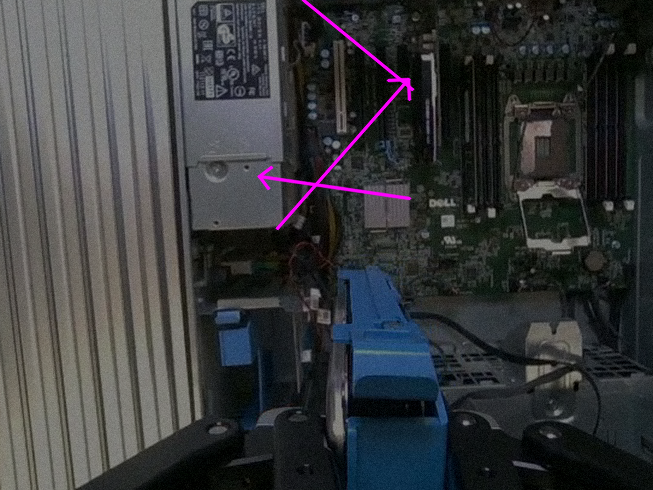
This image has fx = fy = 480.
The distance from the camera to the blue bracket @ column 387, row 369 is 3.9 in.
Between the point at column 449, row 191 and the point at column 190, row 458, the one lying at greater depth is the point at column 449, row 191.
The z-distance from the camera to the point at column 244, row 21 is 12.5 in.
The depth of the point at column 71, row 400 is 20.6 in.
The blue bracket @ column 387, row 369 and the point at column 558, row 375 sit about 13.3 in from each other.
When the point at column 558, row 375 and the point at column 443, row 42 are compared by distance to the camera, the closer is the point at column 558, row 375.
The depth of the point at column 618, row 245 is 18.9 in.
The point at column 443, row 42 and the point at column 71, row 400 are 21.4 in apart.
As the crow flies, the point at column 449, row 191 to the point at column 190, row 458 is 16.6 in.
